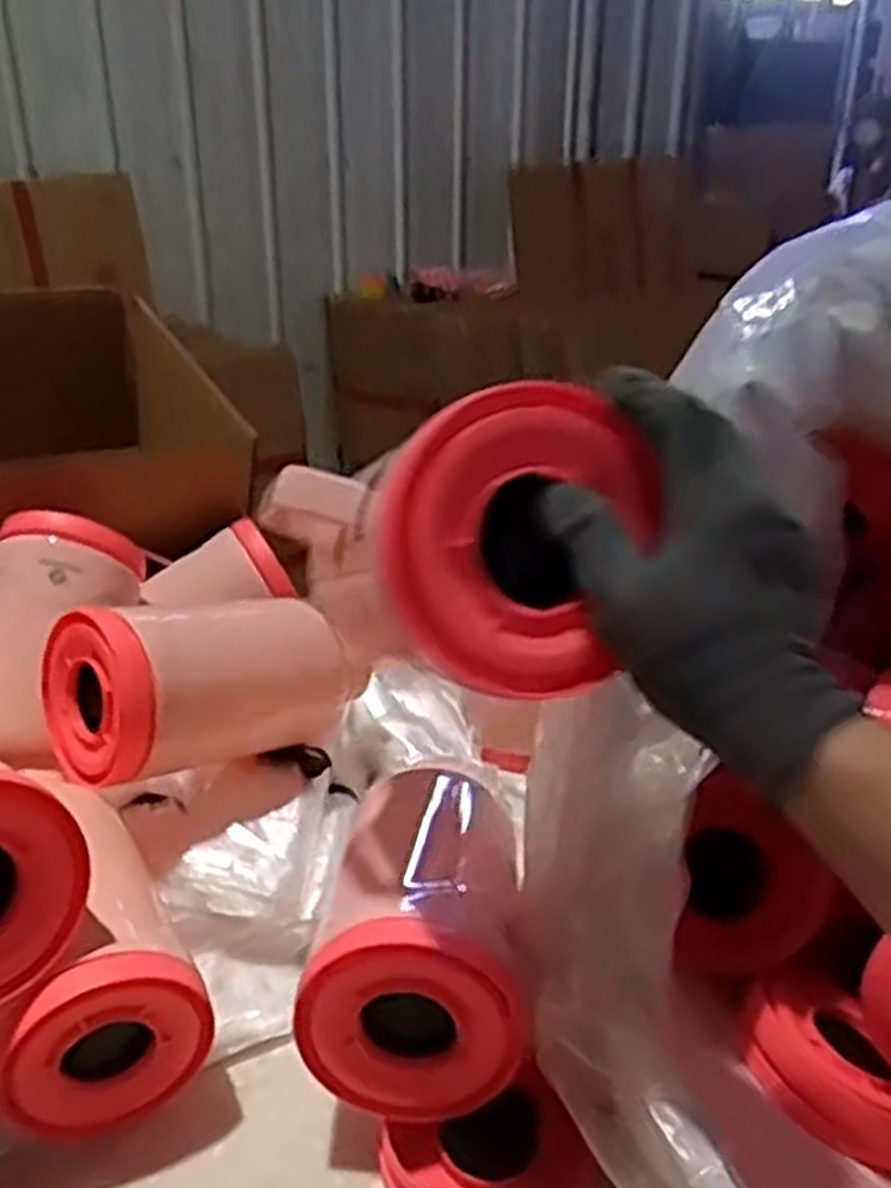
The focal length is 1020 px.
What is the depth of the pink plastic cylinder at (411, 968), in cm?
65.4
